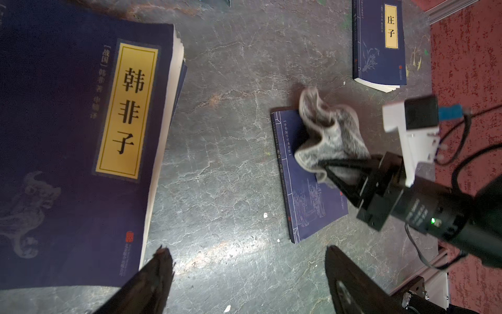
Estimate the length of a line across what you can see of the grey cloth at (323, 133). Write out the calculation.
Real size ≈ 10.4 cm
Edges: (295, 158), (352, 109)
Size in pixels = √((352 - 295)² + (158 - 109)²) = 75 px
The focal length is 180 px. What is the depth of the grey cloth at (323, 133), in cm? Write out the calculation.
Distance from the camera = focal length · real size / size in pixels = 180 · 10.4 / 75 = 25.0 cm
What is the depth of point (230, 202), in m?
0.227
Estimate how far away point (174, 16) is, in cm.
20.1
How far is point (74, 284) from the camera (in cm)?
12.3
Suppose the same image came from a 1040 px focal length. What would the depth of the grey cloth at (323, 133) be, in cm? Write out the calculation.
Distance from the camera = focal length · real size / size in pixels = 1040 · 10.4 / 75 = 144.2 cm
